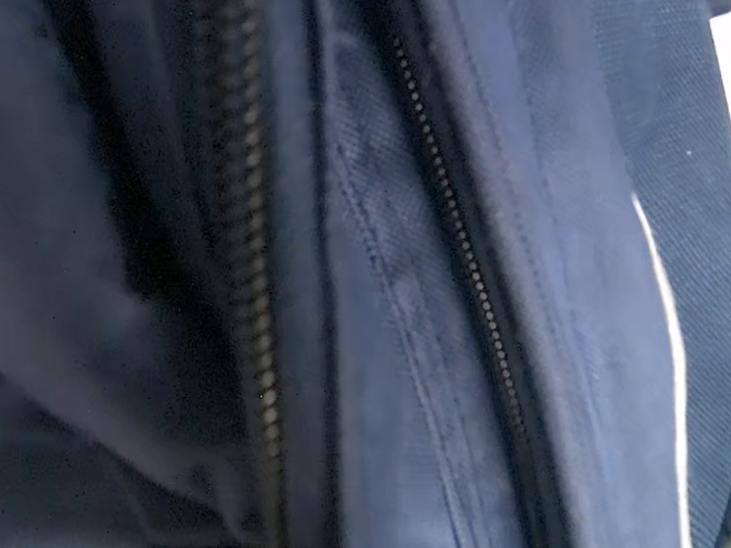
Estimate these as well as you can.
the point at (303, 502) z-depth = 2.7 in
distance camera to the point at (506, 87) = 3.2 in
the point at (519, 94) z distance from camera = 3.3 in
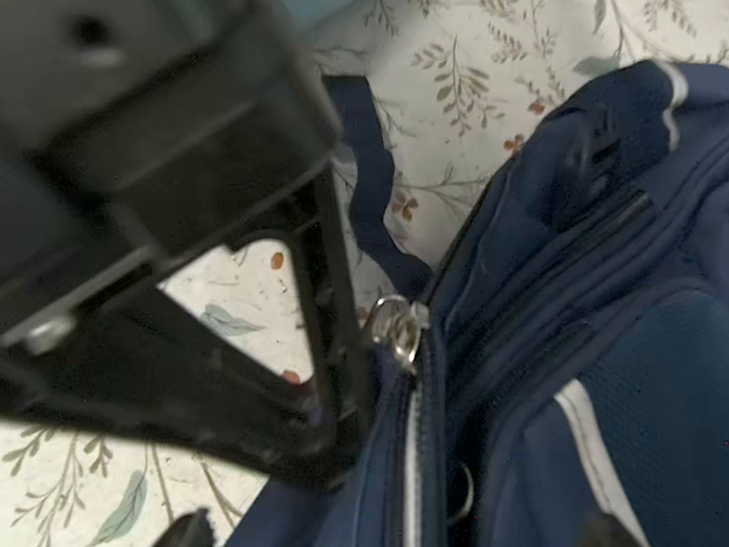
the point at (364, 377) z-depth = 4.6 in
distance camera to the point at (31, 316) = 3.1 in
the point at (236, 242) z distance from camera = 3.4 in
